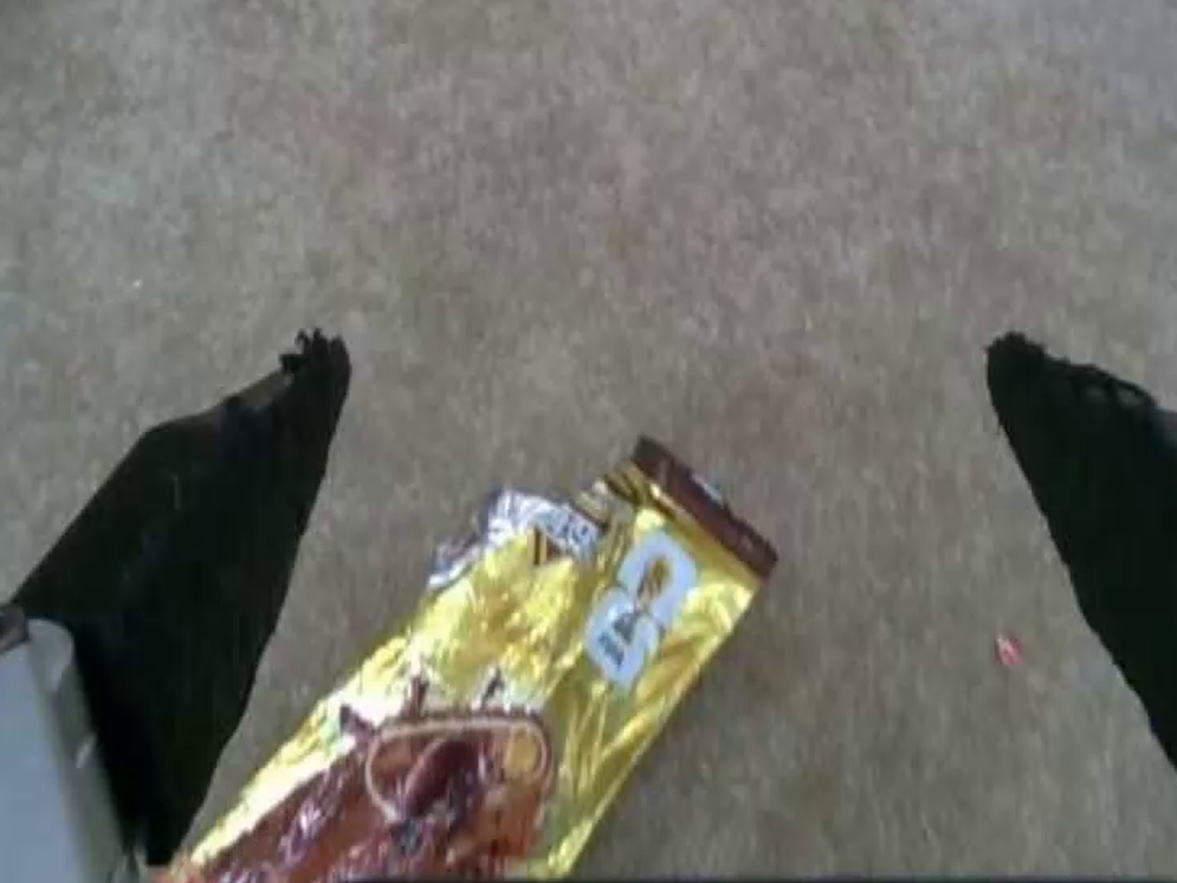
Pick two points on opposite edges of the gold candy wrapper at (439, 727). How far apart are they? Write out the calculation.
True size ≈ 6.7 cm
Edge pixels: (363, 660), (581, 853)
Size in pixels = √((581 − 363)² + (853 − 660)²) = 291 px
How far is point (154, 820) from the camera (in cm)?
7.6
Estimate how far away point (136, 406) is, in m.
0.233
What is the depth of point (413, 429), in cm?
23.8
